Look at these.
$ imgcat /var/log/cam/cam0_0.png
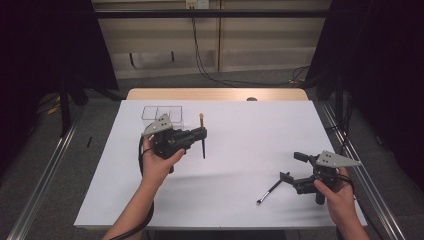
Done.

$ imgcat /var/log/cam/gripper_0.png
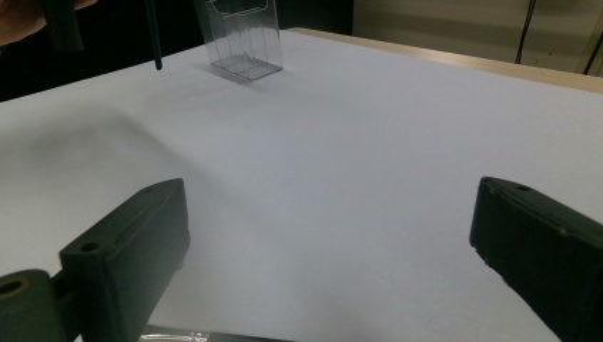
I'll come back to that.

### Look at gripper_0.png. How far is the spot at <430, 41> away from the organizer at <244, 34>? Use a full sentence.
From the spot at <430, 41> to the organizer at <244, 34> it is 134.6 cm.

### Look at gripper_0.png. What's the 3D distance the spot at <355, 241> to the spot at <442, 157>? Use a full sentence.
Measured point to point, the spot at <355, 241> and the spot at <442, 157> are 11.2 cm apart.

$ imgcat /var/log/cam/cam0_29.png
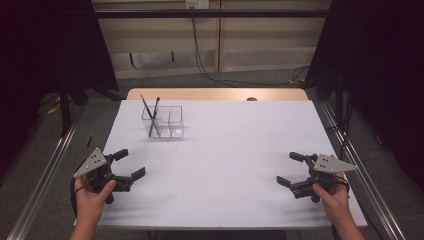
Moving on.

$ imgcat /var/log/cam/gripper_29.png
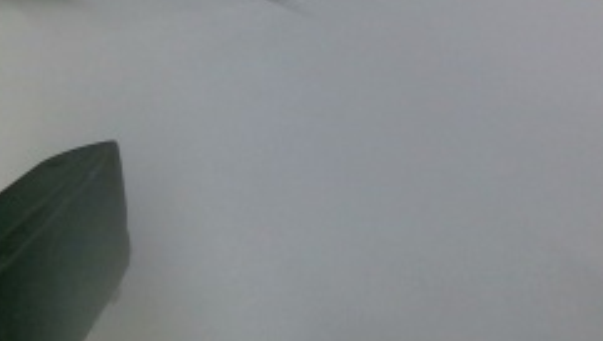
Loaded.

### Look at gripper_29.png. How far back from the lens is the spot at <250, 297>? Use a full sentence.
From the lens, the spot at <250, 297> is about 19.3 cm away.

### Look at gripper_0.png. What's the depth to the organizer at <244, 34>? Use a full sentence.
From the lens, the organizer at <244, 34> is about 39.8 cm away.

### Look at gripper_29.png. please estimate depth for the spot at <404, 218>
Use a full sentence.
The camera is separated from the spot at <404, 218> by 21.7 cm.

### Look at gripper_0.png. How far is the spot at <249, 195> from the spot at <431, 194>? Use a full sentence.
The vector from the spot at <249, 195> to the spot at <431, 194> has a length of 13.3 cm.

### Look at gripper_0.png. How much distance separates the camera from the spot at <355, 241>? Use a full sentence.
From the lens, the spot at <355, 241> is about 19.3 cm away.

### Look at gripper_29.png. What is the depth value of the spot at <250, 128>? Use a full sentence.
From where the picture was taken, the spot at <250, 128> is about 27.6 cm away.

